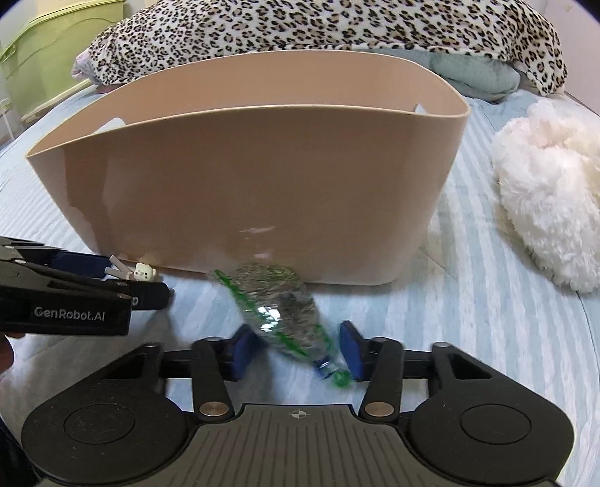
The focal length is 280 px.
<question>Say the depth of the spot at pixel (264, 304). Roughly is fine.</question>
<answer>Approximately 123 mm.</answer>
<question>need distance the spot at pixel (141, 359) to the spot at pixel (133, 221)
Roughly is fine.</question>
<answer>Approximately 93 mm.</answer>
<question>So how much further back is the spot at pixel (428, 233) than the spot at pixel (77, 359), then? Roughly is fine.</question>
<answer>Approximately 62 mm.</answer>
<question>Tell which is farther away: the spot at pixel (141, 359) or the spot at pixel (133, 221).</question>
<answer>The spot at pixel (133, 221).</answer>
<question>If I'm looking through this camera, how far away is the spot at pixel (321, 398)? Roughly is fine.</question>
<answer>Approximately 134 mm.</answer>
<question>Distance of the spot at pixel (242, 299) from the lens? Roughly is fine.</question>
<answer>Approximately 125 mm.</answer>
